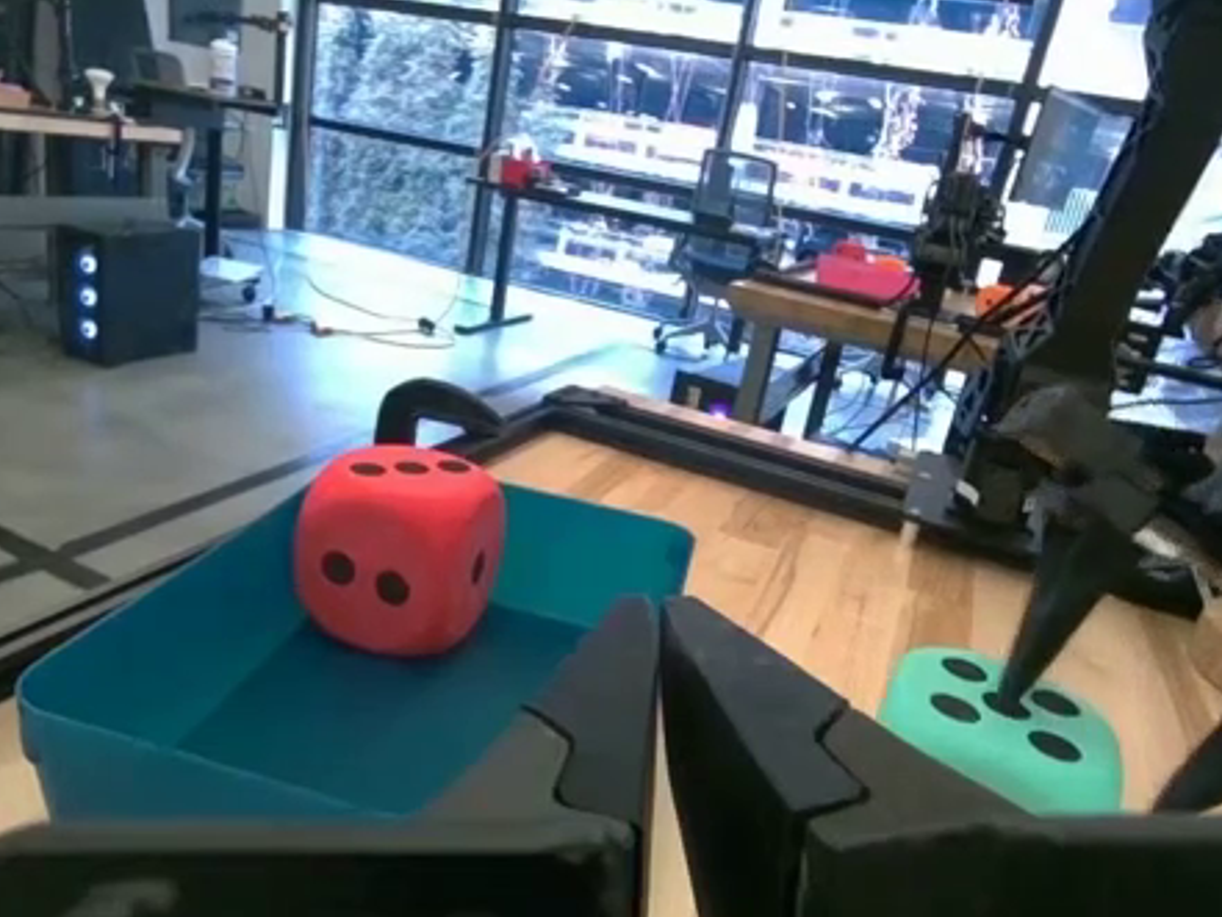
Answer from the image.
If this photo were mirrored horizontally, would the red die at <400, 511> appear to the left or right of the turquoise die at <1034, 752>?
[A] right
[B] left
A
If you nudge a selection box from the turquoise die at <1034, 752> to the red die at <400, 511> on this image using arrow keys, do you press right or left?
[A] right
[B] left
B
